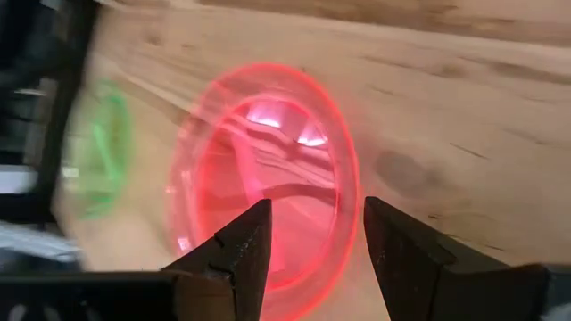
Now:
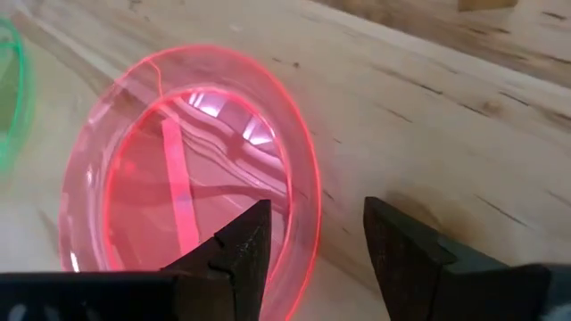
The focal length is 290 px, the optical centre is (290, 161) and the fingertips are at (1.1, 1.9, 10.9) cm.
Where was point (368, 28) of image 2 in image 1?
[351, 28]
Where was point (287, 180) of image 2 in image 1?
[334, 173]
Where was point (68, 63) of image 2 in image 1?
[153, 106]
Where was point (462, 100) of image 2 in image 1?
[431, 69]
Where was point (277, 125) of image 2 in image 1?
[321, 119]
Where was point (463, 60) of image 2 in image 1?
[426, 37]
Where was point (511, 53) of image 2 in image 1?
[463, 24]
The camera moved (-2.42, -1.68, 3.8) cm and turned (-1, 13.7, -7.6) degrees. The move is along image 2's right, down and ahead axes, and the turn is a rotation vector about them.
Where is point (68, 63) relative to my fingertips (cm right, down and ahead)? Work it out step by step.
In image 1: (153, 106)
Lens distortion: small
Corrected for the turn = (153, 106) rotated by (1, -13.7, 7.6) degrees = (66, 66)
Disparity in y = 66 - 63 = 3 px, too small to triangulate
Estimated depth ≈ 21.3 cm
Right of the camera ≈ -16.6 cm
Down from the camera ≈ -7.3 cm
Offset = (right, down, depth) - fingertips = (-16.6, -7.3, 21.3) - (1.1, 1.9, 10.9) = (-17.7, -9.2, 10.4) cm
Would closing now pinch that exact spot? no
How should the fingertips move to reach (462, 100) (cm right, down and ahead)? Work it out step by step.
In image 1: (431, 69)
Lens distortion: small
Corrected for the turn = (431, 69) rotated by (1, -13.7, 7.6) degrees = (364, 85)
Disparity in x = 364 - 462 = -98 px
Pixels from centre = 364 - 290 = 74 px
Depth = (focal length * move right - pixels from centre * move ahead) / disparity = (290 * (-2.42) - 74 * 3.8) / (-98) = (-701.8 - 281.2) / (-98) = -983 / (-98) = 10.0 cm
Right of the camera = (x - centre x) * depth / focal length = (462 - 290) * 10.0 / 290 = 5.9 cm
Down from the camera = (y - centre y) * depth / focal length = (100 - 161) * 10.0 / 290 = -2.1 cm
Offset = (right, down, depth) - fingertips = (5.9, -2.1, 10.0) - (1.1, 1.9, 10.9) = (4.8, -4.0, -0.9) cm
Would closing now pinch that exact spot? no
